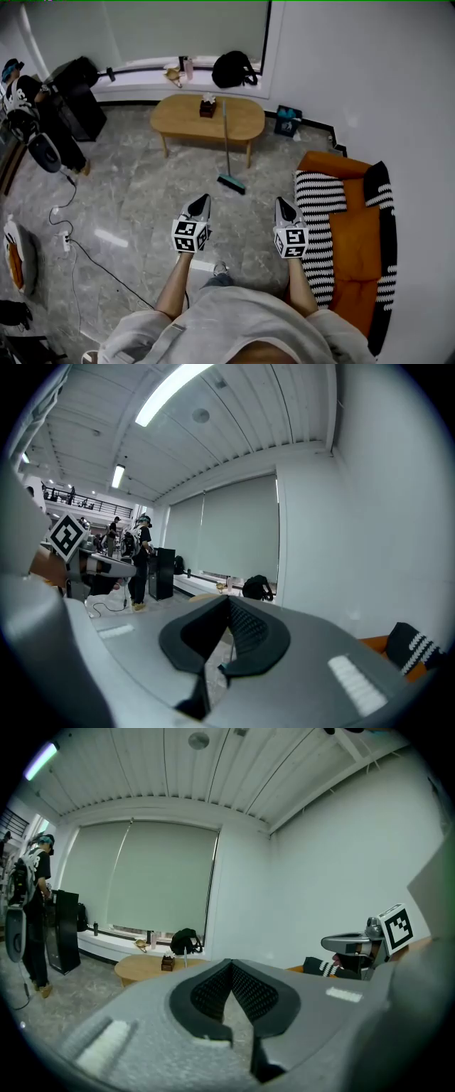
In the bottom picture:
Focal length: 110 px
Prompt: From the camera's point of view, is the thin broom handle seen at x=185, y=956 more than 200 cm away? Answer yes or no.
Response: no

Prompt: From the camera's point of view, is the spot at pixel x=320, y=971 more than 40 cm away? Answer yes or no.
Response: yes

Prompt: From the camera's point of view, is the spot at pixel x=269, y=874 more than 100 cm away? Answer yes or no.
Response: yes

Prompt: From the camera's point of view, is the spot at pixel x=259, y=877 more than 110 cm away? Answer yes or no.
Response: yes

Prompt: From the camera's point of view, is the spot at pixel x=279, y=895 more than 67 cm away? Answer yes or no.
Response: yes

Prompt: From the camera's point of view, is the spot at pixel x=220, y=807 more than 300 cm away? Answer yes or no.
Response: no

